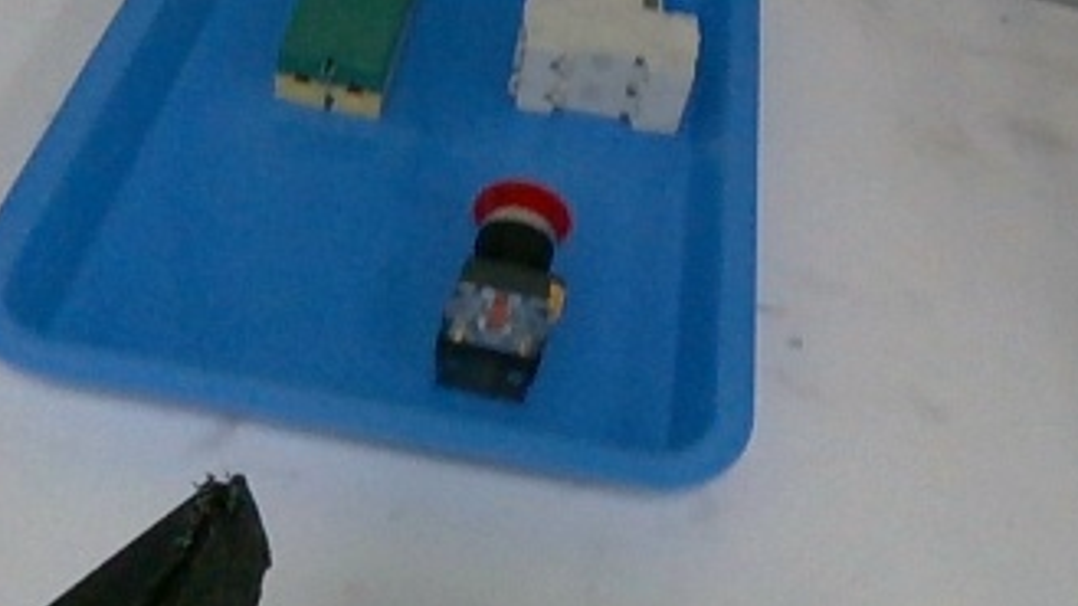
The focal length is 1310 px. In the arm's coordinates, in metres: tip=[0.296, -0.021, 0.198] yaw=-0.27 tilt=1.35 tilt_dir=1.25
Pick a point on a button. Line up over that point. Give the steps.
Button: pixel (506, 289)
Spot straight below the gripper: below the picture
Offset right in the picture ≈ 0.001 m
Offset up in the picture ≈ 0.258 m
Picture right, in the arm's axes = (cos(yaw), sin(yaw)) = (cos(-0.27), sin(-0.27)) = (0.964, -0.267)
Picture up, in the arm's axes = (-sin(yaw), cos(yaw)) = (0.267, 0.964)
Move = offset right × picture right + offset up × picture up = 0.001 × (0.964, -0.267) + 0.258 × (0.267, 0.964) = (0.070, 0.248) m
New position = tip + move = (0.296, -0.021) + (0.070, 0.248) = (0.366, 0.227) m
Distance to move = √(0.070² + 0.248²) = 0.258 m
Lined up to begin with (within 0.02 m)? 0.258 ≥ 0.02, so no
